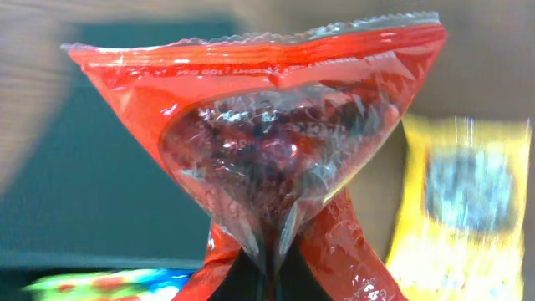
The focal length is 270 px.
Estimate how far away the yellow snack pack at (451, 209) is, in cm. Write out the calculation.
Real size: about 10.7 cm
Endpoints: (400, 207), (524, 213)
Size in the image = sqrt((524 - 400)^2 + (213 - 207)^2) = 124 px
Depth = focal length * real size / size in the image = 270 * 10.7 / 124 = 23.3 cm
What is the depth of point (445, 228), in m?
0.242
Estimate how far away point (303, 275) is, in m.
0.065
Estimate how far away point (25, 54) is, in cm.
33.9
